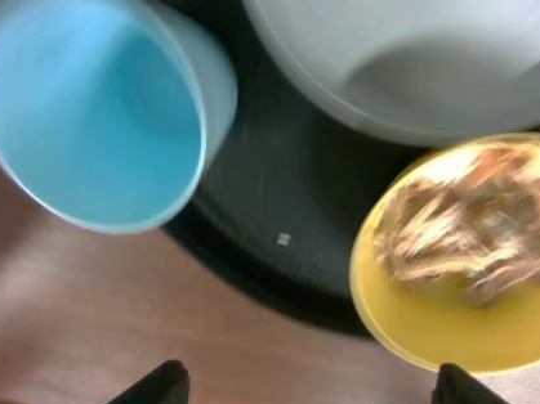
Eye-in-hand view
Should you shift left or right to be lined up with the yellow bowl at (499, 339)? Right
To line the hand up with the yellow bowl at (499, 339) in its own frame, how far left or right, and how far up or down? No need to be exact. Right by 10 centimetres; down by 7 centimetres
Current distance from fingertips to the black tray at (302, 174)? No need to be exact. 14 centimetres
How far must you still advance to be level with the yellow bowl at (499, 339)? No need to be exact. 11 centimetres
